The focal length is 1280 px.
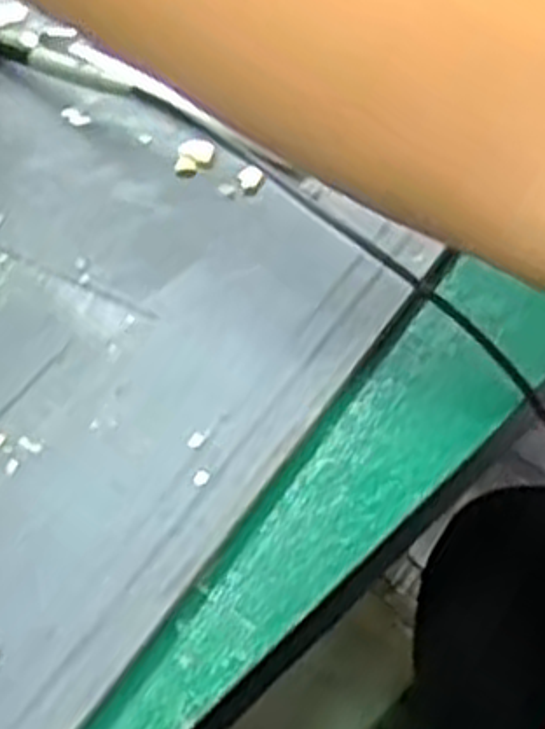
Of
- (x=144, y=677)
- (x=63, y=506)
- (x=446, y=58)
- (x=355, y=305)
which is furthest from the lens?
(x=355, y=305)

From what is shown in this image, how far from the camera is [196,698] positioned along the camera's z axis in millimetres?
330

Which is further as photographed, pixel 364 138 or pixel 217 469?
pixel 217 469

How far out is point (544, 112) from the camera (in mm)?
250

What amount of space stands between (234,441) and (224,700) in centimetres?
8.5

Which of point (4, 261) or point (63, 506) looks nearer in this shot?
point (63, 506)

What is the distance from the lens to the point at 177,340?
0.42 m

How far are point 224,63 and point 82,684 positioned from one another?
6.37 inches

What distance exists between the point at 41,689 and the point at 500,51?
0.20 m

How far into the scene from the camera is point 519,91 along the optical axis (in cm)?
25.0

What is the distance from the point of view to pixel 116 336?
423 mm

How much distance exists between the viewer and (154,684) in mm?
335

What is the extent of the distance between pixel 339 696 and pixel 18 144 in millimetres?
733

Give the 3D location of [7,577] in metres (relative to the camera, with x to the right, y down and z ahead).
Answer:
(-0.073, 0.059, 0.355)

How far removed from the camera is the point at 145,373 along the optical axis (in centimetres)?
41.0

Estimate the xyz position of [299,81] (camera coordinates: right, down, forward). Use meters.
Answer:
(0.006, -0.059, 0.270)

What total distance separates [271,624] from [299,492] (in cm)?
4.7

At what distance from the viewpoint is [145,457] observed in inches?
15.20

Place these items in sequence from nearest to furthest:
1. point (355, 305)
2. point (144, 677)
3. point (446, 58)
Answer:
1. point (446, 58)
2. point (144, 677)
3. point (355, 305)

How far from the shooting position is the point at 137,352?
41.8 cm

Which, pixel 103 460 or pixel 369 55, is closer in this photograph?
pixel 369 55

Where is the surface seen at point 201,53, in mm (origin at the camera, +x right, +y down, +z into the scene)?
(-15, -66, 276)

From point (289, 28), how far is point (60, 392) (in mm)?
176
